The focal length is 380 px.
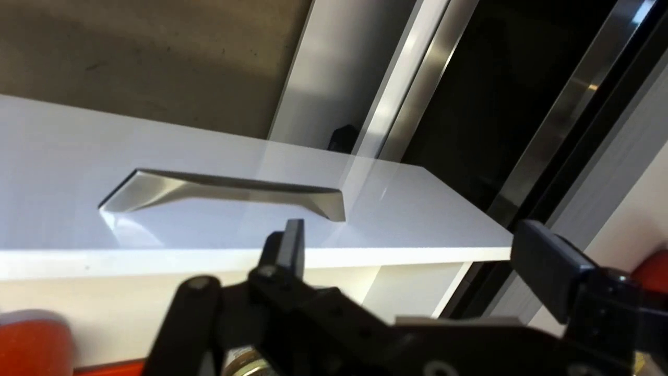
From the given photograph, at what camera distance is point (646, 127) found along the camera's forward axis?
13.25 inches

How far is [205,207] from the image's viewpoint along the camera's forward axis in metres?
0.261

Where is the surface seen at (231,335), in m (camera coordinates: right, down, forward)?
(-0.029, 0.042, 0.110)

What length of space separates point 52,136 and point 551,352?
0.313 meters

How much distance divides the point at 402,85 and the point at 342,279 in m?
0.359

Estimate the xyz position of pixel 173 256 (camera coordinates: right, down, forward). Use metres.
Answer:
(-0.092, 0.039, 0.218)

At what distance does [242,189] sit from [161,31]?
862 mm

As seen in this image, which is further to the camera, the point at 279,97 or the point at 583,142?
the point at 279,97

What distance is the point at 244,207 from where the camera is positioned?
278mm

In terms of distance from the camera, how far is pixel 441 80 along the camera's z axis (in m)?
0.623

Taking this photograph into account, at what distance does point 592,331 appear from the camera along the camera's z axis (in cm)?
8.5

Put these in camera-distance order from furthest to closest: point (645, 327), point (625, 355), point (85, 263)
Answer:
point (85, 263) → point (645, 327) → point (625, 355)

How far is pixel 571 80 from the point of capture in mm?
447

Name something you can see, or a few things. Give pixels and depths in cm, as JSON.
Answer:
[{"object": "metal handle", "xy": [224, 190], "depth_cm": 26.4}, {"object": "cup", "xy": [31, 348], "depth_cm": 32.8}]

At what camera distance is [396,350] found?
3.05 inches

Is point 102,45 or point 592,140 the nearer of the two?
point 592,140

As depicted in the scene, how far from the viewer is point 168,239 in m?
0.223

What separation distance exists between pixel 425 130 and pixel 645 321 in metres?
0.553
